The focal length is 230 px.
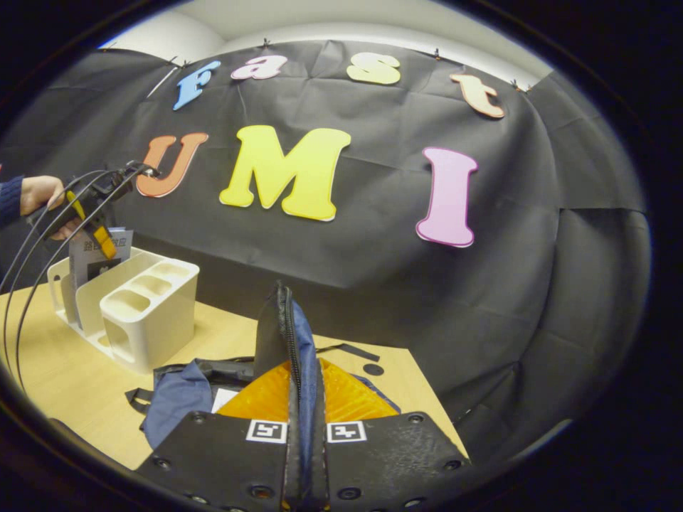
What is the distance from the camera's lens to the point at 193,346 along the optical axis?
0.40 metres

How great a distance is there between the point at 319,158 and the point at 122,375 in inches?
28.71

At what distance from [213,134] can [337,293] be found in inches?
27.84

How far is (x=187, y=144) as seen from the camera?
598 mm

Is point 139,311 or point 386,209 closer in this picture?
point 139,311

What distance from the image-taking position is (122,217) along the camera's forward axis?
1.971ft

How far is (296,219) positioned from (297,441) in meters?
0.58

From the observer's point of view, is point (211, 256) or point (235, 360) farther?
point (211, 256)

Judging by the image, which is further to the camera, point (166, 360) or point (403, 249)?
point (403, 249)

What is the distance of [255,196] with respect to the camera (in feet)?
1.98

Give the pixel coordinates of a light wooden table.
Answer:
(66, 370)

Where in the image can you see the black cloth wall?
(528, 284)

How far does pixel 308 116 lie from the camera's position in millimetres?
588

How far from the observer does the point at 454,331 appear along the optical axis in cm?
58.2

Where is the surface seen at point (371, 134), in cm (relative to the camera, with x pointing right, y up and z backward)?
(10.1, 39.1, -58.1)

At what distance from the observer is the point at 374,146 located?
0.58 metres

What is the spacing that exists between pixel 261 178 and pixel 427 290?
569 mm

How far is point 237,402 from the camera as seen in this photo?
74 mm

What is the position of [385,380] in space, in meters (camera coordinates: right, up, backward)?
(0.116, -0.325, -0.471)
